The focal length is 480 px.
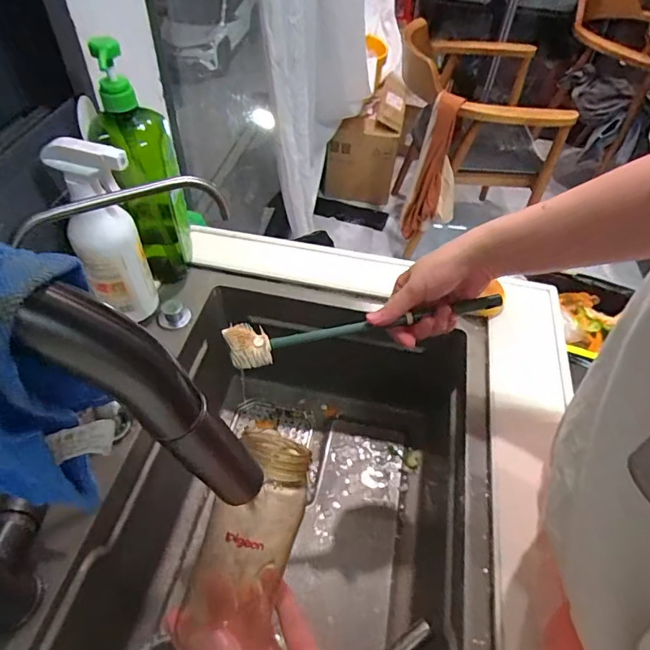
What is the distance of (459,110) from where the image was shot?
1371mm

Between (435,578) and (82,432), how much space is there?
55.2cm

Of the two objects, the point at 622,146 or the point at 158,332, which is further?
the point at 622,146

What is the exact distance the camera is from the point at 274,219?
1.947m

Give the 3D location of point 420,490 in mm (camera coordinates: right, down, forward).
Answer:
(138, 240, 693)

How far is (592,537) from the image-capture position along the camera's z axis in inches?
10.51

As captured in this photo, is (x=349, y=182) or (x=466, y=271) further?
(x=349, y=182)

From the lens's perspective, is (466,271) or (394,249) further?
(394,249)

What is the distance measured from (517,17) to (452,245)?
98.17 inches

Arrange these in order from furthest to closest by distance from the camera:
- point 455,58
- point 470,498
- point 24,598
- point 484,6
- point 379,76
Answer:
point 484,6
point 379,76
point 455,58
point 470,498
point 24,598

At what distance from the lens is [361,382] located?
2.630 feet

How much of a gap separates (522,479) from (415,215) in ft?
4.023

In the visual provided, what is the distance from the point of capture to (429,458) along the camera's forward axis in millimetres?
727

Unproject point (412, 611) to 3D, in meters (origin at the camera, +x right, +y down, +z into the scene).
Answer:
(0.107, 0.349, 0.581)

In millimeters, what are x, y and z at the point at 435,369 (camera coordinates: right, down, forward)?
(183, 73, 794)

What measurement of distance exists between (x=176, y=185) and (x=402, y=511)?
1.740 feet

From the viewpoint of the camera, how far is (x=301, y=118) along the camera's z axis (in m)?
1.150

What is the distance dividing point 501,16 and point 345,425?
94.61 inches

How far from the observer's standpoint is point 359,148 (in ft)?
6.081

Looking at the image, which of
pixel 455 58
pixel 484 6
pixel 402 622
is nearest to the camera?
pixel 402 622

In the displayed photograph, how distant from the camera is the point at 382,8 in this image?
2.018 m

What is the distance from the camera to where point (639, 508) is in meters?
0.245

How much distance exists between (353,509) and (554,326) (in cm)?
38.6
